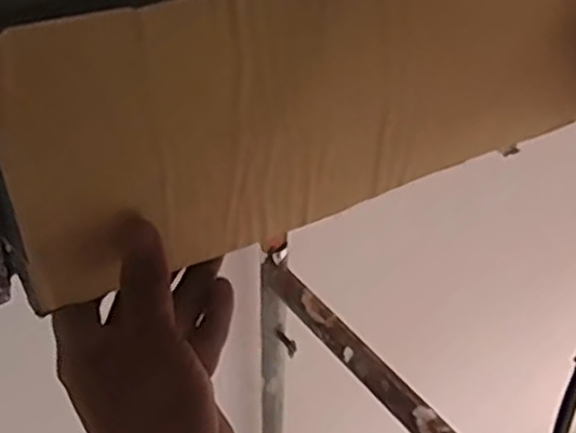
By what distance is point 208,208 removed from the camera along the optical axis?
14.83 inches

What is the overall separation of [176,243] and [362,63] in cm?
13.4

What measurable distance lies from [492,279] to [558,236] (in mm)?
161

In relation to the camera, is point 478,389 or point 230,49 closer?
point 230,49

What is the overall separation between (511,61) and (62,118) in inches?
10.77

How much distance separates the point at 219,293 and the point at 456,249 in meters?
1.082

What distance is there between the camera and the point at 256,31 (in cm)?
34.8

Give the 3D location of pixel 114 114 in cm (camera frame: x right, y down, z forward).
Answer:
(-7.6, -4.4, 32.9)

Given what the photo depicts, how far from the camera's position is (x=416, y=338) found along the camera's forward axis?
148.1cm

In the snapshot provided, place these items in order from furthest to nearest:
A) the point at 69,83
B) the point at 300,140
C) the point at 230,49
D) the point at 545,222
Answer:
the point at 545,222
the point at 300,140
the point at 230,49
the point at 69,83

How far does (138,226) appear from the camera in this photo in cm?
34.8

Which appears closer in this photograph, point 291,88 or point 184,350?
point 184,350

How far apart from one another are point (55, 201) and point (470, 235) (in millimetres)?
1162

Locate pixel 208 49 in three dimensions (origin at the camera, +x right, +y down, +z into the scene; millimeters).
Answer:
(-36, -74, 341)

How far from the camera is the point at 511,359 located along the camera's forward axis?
1433 millimetres

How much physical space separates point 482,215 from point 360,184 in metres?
0.980

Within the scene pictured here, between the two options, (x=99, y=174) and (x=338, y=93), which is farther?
(x=338, y=93)

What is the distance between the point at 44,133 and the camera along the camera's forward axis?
31.3cm

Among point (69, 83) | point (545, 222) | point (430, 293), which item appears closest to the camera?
point (69, 83)

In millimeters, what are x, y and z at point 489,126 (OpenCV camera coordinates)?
(126, -56, 473)

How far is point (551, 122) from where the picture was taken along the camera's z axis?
50.7cm

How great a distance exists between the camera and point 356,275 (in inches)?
58.79

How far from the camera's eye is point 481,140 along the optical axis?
475 mm
